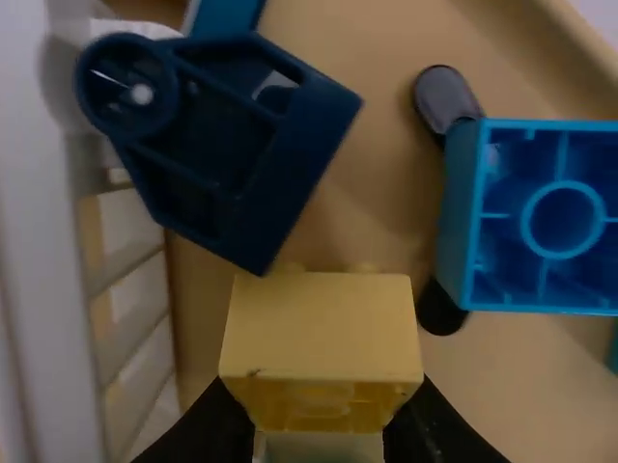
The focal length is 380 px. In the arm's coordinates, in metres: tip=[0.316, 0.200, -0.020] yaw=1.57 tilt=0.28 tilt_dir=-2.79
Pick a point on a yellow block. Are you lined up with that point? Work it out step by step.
Yellow block: at (320, 328)
Where the gripper would land: (319, 371)
Offset right in the picture ≈ 0.003 m
Offset up in the picture ≈ 0.023 m
Picture right, in the arm's axes = (cos(yaw), sin(yaw)) = (cos(1.57), sin(1.57)) = (0.001, 1.000)
Picture up, in the arm's axes = (-sin(yaw), cos(yaw)) = (-1.000, 0.001)
Move = offset right × picture right + offset up × picture up = 0.003 × (0.001, 1.000) + 0.023 × (-1.000, 0.001) = (-0.023, 0.003) m
Goal = tip + move = (0.316, 0.200) + (-0.023, 0.003) = (0.293, 0.203) m
Distance to move = √((-0.023)² + 0.003²) = 0.023 m
Lined up (within 0.02 m)? 0.023 ≥ 0.02, so no
